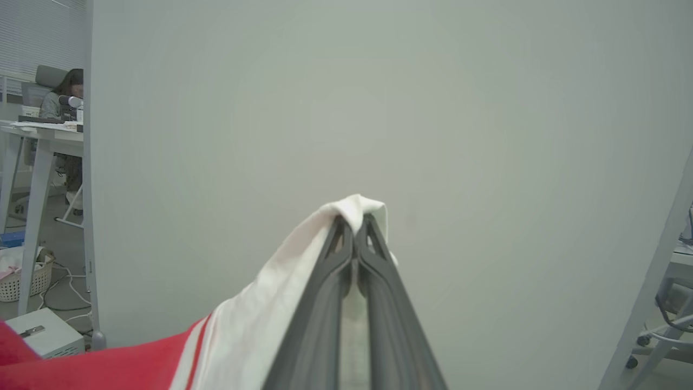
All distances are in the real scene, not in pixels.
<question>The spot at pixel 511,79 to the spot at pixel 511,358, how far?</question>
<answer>50.2cm</answer>
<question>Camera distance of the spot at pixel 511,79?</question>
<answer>43.5cm</answer>
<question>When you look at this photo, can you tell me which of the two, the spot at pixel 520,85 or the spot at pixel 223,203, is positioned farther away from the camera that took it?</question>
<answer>The spot at pixel 223,203</answer>
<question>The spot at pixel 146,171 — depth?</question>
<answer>60.1cm</answer>
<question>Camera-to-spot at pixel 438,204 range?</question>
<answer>48.0cm</answer>
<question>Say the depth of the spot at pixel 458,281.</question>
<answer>48.5cm</answer>
